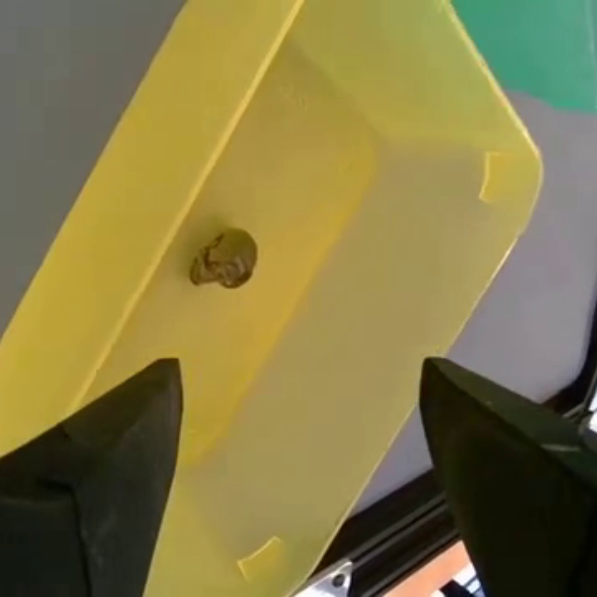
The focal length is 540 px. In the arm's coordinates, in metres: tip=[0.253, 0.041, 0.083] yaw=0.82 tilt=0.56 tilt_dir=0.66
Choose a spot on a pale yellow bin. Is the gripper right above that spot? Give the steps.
Pale yellow bin: pixel (319, 131)
Where the gripper would land: (139, 252)
Gap right in the image ≈ 0.075 m
Gap up in the image ≈ 0.033 m
Image right, in the arm's axes = (cos(yaw), sin(yaw)) = (cos(0.82), sin(0.82)) = (0.682, 0.731)
Image up, in the arm's axes = (-sin(yaw), cos(yaw)) = (-0.731, 0.682)
Move = gap right × image right + gap up × image up = 0.075 × (0.682, 0.731) + 0.033 × (-0.731, 0.682) = (0.027, 0.077) m
Goal = tip + move = (0.253, 0.041) + (0.027, 0.077) = (0.280, 0.118) m
Distance to move = √(0.027² + 0.077²) = 0.082 m
Lined up (within 0.02 m)? 0.082 ≥ 0.02, so no
